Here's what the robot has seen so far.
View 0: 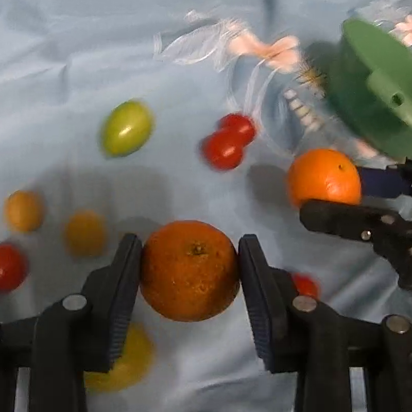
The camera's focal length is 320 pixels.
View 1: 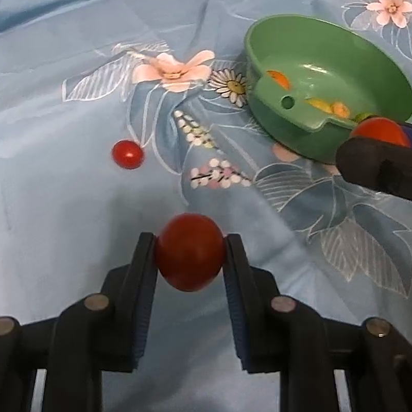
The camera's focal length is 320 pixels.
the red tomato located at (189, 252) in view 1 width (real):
1 inch
